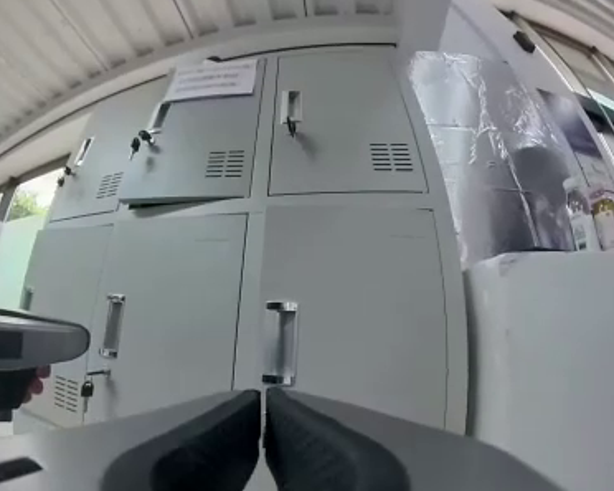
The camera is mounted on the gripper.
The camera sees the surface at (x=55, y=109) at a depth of 51.8 inches.
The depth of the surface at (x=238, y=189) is 16.2 inches.
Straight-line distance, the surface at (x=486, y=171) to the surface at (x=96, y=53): 93.1 inches.
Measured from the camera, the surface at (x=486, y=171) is 18.3 inches away.
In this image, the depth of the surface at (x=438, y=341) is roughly 12.2 inches.
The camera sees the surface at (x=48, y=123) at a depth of 55.3 inches.
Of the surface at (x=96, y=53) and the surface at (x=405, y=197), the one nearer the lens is the surface at (x=405, y=197).
